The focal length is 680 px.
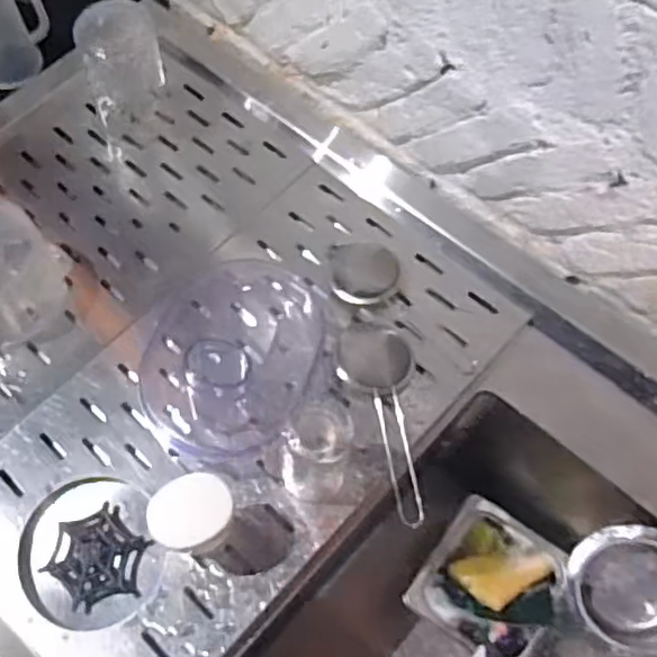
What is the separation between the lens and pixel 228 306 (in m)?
0.769

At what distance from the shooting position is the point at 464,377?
75.6cm

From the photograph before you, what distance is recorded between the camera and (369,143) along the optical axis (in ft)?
3.128

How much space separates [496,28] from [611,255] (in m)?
0.278

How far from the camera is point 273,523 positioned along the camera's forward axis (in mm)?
665

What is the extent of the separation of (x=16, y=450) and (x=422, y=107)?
0.607 m

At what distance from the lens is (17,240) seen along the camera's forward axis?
706 millimetres

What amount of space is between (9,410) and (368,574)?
0.523 metres

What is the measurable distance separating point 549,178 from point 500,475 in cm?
39.6

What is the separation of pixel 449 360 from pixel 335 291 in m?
0.144

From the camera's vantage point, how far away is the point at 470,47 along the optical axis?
74.8 centimetres

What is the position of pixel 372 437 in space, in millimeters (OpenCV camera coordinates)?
(41, 113, 708)

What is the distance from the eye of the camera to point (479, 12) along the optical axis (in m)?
0.708

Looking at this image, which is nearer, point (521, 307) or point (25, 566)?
point (25, 566)

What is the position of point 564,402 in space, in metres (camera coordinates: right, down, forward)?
(0.243, 0.081, 0.767)

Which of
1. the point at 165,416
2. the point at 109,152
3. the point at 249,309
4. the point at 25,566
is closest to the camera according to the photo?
the point at 25,566

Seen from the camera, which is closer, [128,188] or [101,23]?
[101,23]

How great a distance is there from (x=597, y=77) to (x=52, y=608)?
2.324 ft

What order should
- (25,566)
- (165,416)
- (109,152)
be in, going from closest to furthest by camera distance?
1. (25,566)
2. (165,416)
3. (109,152)

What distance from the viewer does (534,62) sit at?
708 millimetres

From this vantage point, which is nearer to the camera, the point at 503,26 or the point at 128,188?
the point at 503,26

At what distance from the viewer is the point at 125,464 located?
68.0 centimetres

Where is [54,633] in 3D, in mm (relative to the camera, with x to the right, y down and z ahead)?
(-259, 289, 603)
